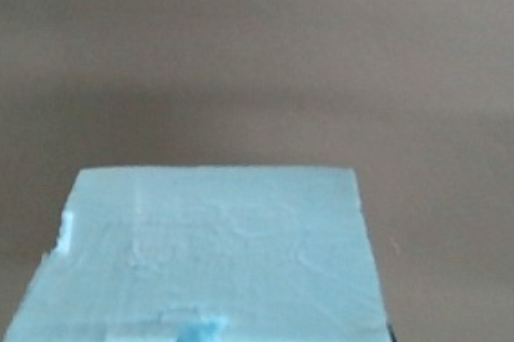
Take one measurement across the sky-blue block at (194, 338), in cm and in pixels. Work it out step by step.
Real span ≈ 6.2 cm
Endpoints: (6, 338), (390, 338)
Span in the image = 390 − 6 = 384 px
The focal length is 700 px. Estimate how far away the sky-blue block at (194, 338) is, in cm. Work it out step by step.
Depth = focal length × real span / span in the image = 700 × 6.2 / 384 = 11.3 cm
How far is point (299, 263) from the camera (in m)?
0.129
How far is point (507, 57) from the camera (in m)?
0.269
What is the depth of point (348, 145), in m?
0.283
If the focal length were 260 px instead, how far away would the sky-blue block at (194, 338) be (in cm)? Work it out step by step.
Depth = focal length × real span / span in the image = 260 × 6.2 / 384 = 4.2 cm
